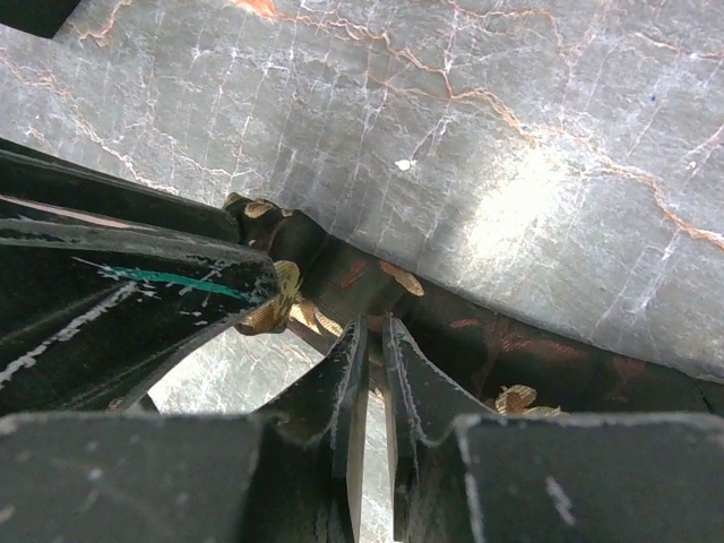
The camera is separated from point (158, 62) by 0.216 metres.
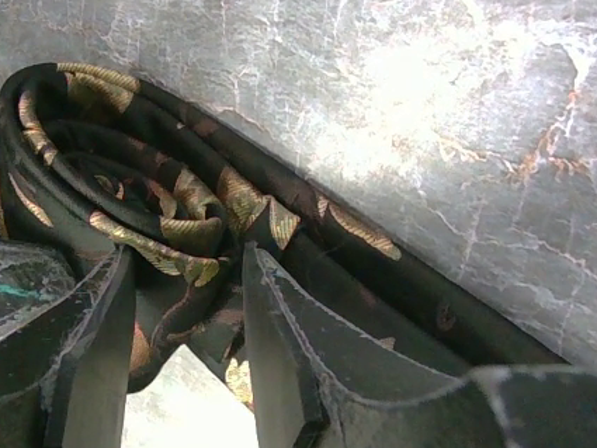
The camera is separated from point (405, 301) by 0.151 metres.
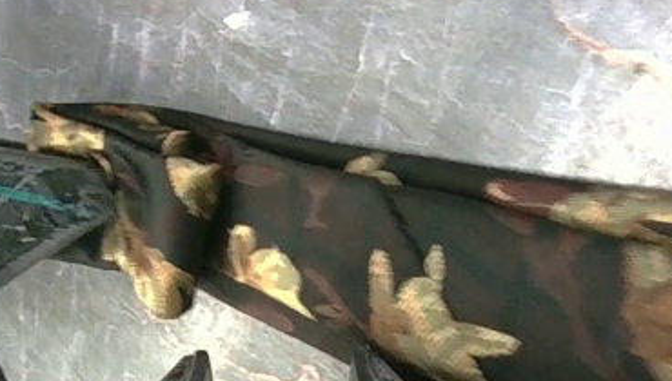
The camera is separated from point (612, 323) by 0.116 metres.
